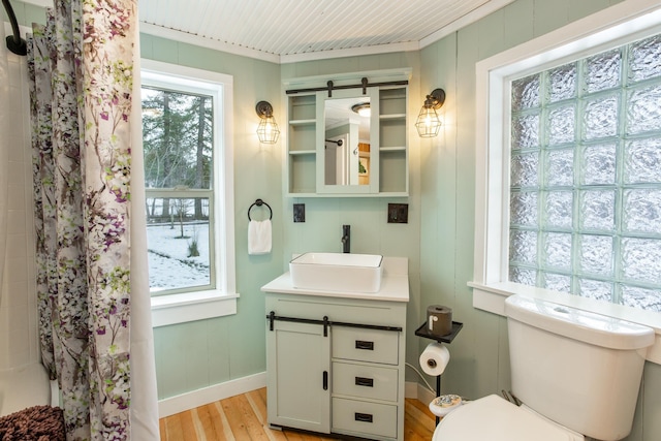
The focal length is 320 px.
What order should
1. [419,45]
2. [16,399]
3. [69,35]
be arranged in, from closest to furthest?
1. [69,35]
2. [16,399]
3. [419,45]

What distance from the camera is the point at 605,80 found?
1.45 meters

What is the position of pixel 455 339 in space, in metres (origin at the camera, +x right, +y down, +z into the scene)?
(0.77, 0.73, 1.98)

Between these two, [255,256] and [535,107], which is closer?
[535,107]

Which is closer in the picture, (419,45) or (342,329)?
(342,329)

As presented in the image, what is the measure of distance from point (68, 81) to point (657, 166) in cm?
220

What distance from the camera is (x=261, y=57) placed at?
226 cm

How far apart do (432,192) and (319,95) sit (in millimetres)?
990

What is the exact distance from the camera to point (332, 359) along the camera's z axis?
1.79 meters

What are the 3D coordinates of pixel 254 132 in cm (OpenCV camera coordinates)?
(-54, -62, 227)

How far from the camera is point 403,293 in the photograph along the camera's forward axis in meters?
1.76

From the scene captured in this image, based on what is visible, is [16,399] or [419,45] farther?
[419,45]

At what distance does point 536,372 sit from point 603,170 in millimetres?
949

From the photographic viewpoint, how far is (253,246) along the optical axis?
2.22 meters

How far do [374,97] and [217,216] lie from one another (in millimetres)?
1325

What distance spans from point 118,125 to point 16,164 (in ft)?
3.51

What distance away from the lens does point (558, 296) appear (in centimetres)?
158

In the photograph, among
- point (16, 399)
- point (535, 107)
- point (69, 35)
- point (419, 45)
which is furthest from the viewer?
point (419, 45)

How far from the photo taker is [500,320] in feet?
5.68

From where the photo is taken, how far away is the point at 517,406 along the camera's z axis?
1.43 metres

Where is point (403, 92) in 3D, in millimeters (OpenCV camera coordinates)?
(477, -839, 2105)

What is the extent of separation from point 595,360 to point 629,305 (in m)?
0.44

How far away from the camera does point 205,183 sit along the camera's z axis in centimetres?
221
